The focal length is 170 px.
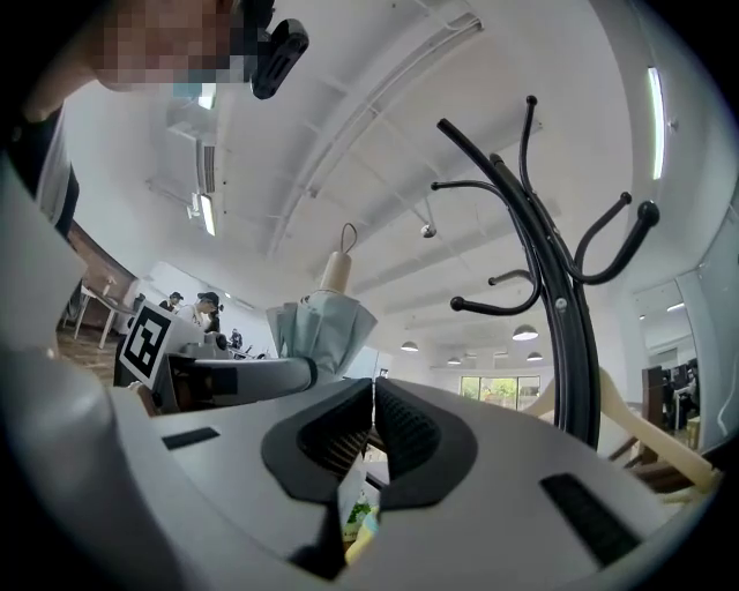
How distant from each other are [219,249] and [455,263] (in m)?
5.522

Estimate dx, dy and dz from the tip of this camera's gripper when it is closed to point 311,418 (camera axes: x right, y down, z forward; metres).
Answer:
(-0.018, -0.003, -0.047)

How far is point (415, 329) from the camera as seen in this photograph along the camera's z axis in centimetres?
592.8

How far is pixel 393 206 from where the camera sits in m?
2.603

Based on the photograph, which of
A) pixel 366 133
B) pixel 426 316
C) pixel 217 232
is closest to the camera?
pixel 366 133

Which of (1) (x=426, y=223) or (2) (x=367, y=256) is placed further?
(2) (x=367, y=256)

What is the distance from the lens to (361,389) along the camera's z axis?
0.310 ft

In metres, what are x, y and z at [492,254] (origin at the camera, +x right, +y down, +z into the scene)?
(2.311, -0.769, 2.939)

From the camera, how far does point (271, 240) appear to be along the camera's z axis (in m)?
3.642

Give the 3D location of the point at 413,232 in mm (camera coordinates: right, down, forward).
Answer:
(739, -1105, 2976)

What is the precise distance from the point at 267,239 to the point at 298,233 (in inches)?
35.64

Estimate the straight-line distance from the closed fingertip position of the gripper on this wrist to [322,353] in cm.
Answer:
4.6

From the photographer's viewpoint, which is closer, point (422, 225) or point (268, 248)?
point (422, 225)

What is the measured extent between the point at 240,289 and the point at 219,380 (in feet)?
16.391

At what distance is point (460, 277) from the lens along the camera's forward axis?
12.249 ft

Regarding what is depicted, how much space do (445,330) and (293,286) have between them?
4.959 metres

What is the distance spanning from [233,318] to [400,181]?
16.904 ft

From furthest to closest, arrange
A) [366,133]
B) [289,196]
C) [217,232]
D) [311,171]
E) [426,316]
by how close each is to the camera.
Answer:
[426,316] > [217,232] > [289,196] > [311,171] > [366,133]

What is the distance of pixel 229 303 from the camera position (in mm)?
3956

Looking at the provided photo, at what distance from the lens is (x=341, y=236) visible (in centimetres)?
329.8

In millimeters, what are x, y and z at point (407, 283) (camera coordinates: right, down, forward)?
(879, -279, 4391)

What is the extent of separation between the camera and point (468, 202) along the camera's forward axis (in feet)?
7.324

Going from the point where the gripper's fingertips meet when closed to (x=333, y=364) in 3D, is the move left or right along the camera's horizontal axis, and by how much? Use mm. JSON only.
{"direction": "left", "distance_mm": 27}

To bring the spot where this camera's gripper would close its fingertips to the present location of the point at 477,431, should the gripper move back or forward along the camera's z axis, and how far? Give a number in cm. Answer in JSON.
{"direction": "back", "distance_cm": 5.8}

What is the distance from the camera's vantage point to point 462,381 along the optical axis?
5904mm

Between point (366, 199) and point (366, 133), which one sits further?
point (366, 199)

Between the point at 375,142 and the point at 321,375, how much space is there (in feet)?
7.951
